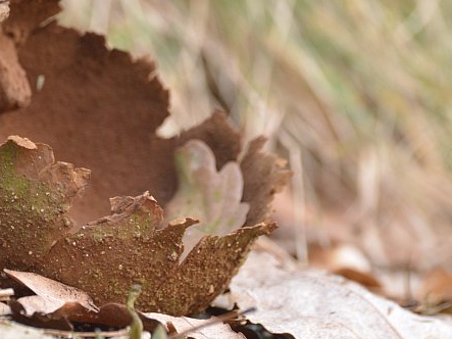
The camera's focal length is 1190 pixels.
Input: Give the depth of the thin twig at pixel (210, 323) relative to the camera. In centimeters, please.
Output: Approx. 20.1 centimetres.
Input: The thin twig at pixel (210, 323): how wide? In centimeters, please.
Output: Approx. 0.1 centimetres.
